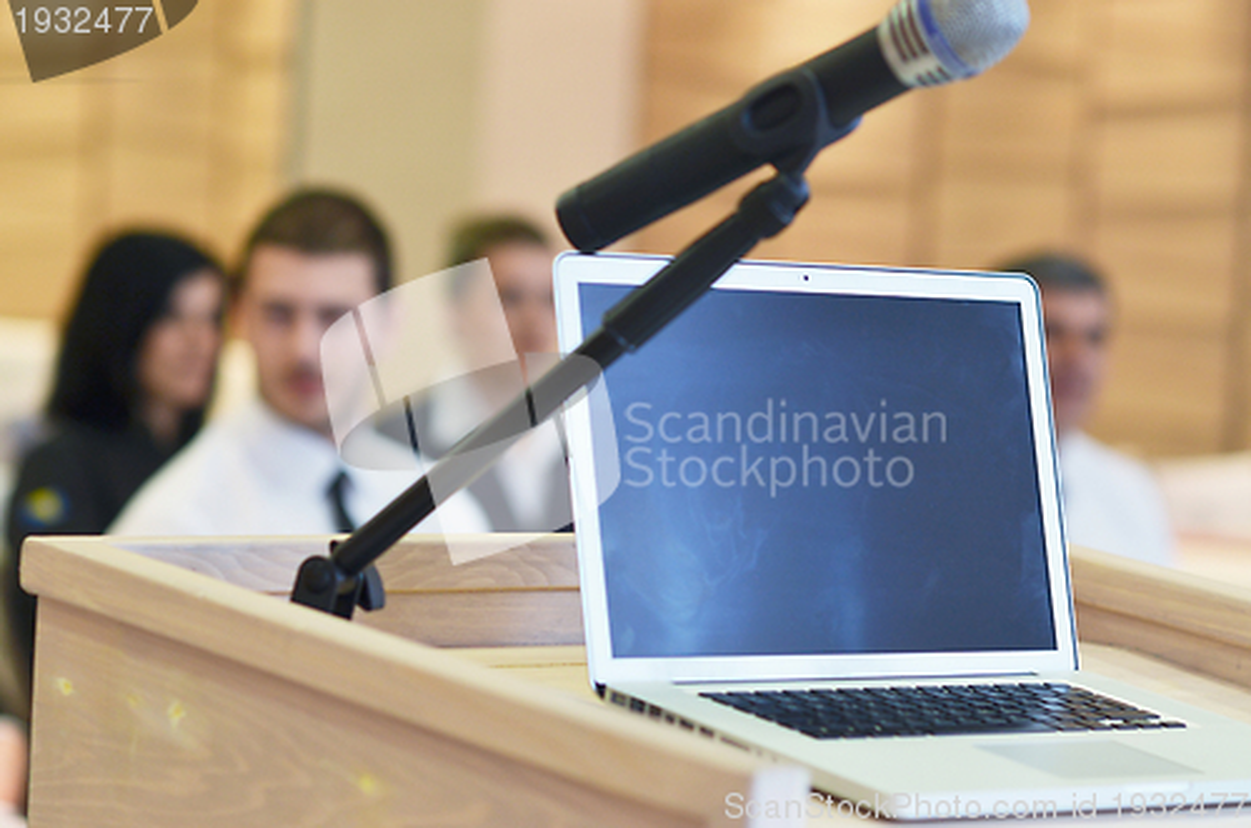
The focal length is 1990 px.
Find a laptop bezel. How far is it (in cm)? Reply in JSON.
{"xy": [809, 664], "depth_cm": 103.2}
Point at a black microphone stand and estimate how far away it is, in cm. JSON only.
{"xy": [581, 366], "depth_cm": 88.6}
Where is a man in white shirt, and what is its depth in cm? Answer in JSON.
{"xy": [291, 396], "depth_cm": 224.0}
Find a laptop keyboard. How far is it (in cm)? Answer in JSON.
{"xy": [942, 709], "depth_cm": 97.4}
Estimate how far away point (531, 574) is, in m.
1.146
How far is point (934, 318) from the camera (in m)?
1.110
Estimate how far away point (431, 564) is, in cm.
111.2
